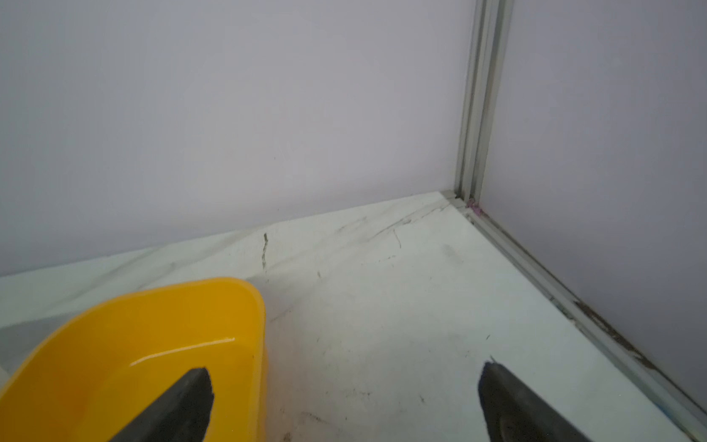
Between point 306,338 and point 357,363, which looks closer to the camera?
point 357,363

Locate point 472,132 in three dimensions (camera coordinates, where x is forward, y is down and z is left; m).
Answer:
(0.431, -0.124, -0.176)

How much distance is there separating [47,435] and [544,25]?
54.5 cm

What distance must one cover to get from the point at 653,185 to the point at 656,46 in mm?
102

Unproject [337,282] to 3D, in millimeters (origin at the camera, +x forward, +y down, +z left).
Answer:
(318, 64, 19)

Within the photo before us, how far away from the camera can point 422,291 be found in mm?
301

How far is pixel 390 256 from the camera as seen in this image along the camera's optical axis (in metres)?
0.347

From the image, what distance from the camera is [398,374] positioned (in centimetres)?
23.3

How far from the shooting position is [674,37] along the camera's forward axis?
8.62 inches

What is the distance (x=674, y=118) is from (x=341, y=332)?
31.2cm

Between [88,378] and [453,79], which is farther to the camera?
[453,79]

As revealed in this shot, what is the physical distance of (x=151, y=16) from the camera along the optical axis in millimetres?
295

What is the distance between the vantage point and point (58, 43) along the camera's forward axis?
28.7cm

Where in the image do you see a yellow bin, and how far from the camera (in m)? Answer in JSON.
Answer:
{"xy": [116, 366], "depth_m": 0.234}

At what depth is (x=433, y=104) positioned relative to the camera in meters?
0.421

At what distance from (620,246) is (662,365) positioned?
4.01 inches

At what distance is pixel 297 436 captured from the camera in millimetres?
202

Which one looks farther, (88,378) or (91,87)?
(91,87)
